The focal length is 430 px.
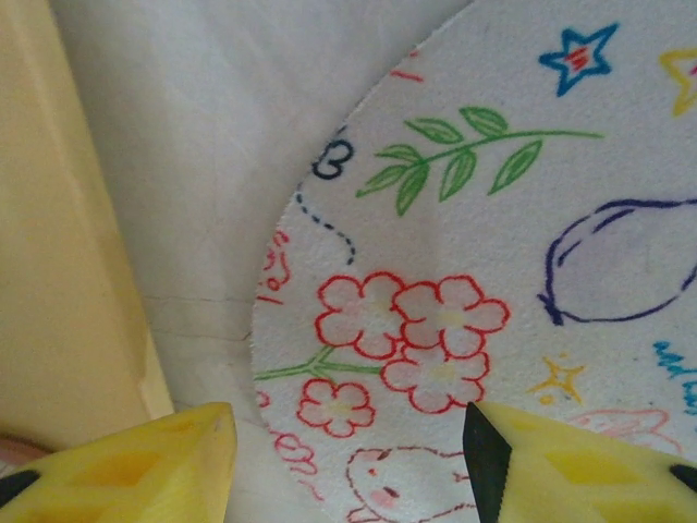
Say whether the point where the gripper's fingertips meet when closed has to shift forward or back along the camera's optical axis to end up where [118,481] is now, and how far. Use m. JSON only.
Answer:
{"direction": "back", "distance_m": 0.022}

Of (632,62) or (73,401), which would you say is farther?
(73,401)

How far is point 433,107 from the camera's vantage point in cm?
7.1

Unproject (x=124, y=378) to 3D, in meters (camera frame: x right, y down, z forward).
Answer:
(-0.055, 0.029, 0.107)

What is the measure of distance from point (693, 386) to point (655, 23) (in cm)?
7.1

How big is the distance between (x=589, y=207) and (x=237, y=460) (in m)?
0.108

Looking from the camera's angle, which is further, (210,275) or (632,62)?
(210,275)

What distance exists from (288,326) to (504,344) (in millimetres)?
47

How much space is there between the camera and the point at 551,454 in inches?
2.72

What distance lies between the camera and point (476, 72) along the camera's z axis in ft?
0.222

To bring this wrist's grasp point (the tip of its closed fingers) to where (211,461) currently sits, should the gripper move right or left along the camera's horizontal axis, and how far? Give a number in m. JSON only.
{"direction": "left", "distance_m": 0.026}

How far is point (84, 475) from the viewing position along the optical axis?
65 millimetres

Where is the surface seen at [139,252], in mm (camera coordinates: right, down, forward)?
(-44, -2, 92)

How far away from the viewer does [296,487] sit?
12.2 cm

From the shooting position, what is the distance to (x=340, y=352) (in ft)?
0.318

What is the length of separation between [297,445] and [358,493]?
0.92 inches

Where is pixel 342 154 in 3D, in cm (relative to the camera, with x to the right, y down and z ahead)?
(0.0, -1.9, 7.6)

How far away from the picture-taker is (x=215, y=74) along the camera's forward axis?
74 mm

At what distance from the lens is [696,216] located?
73 mm

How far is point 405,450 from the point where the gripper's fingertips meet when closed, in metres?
0.025

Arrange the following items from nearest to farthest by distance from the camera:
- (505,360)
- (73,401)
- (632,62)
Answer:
(632,62) < (505,360) < (73,401)

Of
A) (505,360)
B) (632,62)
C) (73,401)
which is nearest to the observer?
(632,62)

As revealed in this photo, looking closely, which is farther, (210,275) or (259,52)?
(210,275)

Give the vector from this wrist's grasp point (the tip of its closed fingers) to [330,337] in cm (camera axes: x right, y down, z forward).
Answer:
(-0.4, -1.9, 0.3)

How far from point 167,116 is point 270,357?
5.6 cm

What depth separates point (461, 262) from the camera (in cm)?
8.3
